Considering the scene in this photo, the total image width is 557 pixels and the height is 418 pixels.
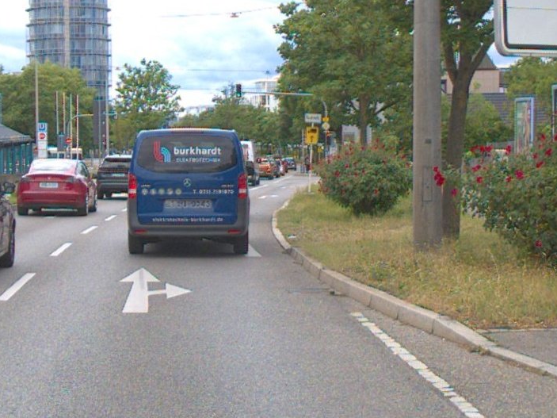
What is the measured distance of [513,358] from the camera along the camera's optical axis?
942 centimetres

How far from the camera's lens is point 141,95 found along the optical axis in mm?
79189

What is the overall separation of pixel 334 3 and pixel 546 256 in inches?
688

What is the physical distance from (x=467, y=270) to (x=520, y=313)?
3.93 m

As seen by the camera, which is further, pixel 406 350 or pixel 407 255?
pixel 407 255

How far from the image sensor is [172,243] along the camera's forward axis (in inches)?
749

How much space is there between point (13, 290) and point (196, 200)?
5347 mm

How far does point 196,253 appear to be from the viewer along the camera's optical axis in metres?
19.8

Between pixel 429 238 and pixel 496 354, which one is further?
pixel 429 238

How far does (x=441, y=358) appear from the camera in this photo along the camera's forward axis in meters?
9.66

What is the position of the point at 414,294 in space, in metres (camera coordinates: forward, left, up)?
(12.27, -1.28, -0.77)

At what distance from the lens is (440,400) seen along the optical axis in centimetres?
818

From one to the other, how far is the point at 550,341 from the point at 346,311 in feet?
9.32

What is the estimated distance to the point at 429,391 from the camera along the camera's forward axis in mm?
8432

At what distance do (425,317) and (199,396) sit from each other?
11.7 feet

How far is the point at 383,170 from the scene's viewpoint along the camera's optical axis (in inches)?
1092

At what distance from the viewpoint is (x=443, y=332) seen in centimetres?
1073

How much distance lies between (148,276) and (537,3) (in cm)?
617

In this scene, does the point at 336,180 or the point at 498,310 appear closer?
the point at 498,310

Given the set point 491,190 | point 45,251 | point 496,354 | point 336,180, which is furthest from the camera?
point 336,180

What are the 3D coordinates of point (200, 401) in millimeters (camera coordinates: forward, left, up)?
(8033, 487, -1144)

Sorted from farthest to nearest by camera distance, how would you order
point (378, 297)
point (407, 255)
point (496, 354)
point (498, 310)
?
1. point (407, 255)
2. point (378, 297)
3. point (498, 310)
4. point (496, 354)

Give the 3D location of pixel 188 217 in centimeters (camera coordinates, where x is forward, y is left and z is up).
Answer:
(1886, 133, -12)
